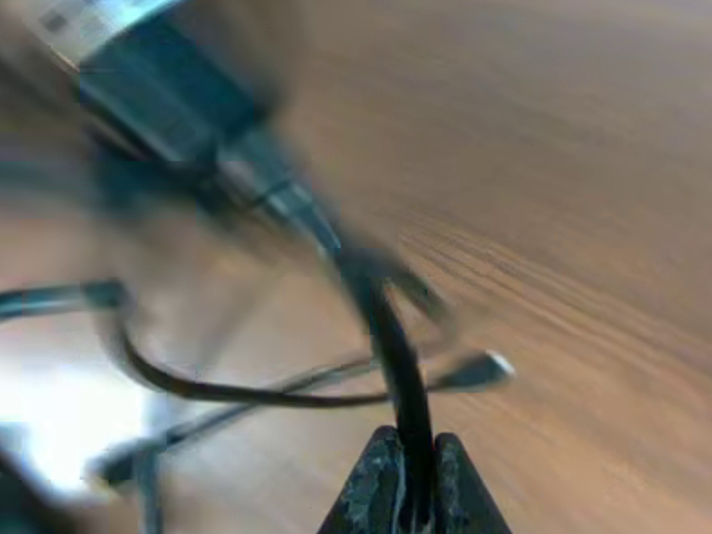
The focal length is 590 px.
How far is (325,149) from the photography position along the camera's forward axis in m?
0.56

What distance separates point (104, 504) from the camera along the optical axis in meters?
0.50

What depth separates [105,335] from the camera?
1.885 ft

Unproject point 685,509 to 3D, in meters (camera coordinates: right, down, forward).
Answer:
(0.191, 0.141, 0.323)

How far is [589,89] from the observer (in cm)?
46.8

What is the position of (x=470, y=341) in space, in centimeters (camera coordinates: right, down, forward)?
(8.3, 5.4, 42.1)

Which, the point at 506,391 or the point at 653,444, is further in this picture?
the point at 506,391

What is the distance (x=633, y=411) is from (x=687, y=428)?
3.2 centimetres

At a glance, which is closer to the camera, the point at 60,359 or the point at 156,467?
the point at 156,467

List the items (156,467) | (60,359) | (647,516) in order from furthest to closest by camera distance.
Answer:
(60,359) > (156,467) > (647,516)

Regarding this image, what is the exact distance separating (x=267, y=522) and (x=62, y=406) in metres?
0.24

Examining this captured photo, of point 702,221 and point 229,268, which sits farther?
point 229,268

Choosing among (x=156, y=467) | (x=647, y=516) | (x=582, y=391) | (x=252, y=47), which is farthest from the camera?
(x=252, y=47)

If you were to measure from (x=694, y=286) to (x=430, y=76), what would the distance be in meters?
0.30

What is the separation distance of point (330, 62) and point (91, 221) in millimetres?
304

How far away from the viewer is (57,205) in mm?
692

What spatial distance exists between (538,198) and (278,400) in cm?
25.7

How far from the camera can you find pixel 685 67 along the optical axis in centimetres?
43.9

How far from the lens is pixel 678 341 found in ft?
1.18

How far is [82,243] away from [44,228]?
70 mm

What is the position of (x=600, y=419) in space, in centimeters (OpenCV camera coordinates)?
(15.6, 9.7, 36.3)

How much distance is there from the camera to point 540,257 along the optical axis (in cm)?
42.5

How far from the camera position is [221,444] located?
0.47 metres
